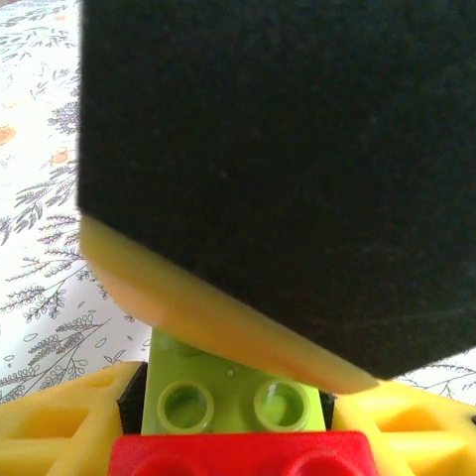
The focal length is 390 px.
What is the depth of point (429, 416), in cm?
6.5
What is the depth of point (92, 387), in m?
0.077
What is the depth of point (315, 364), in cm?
4.1
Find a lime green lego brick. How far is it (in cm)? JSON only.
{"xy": [198, 392], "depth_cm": 6.9}
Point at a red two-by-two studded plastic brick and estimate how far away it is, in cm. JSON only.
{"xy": [328, 453], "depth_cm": 5.3}
